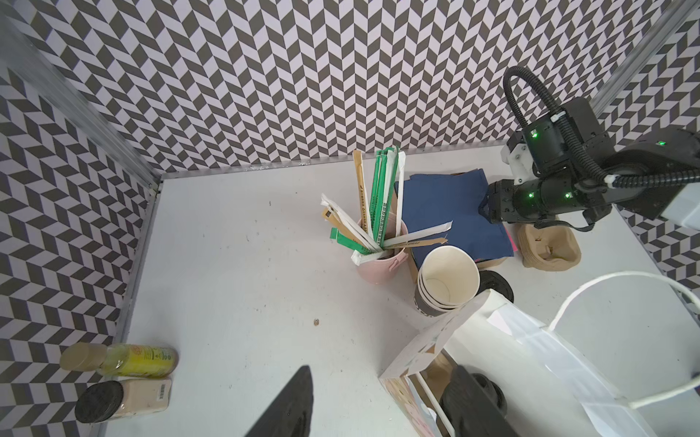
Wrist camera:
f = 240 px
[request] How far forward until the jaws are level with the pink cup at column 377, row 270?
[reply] Approx. 30.9 centimetres
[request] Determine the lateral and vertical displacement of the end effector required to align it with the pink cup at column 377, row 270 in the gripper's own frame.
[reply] Right: 1.6 centimetres, down: 17.0 centimetres
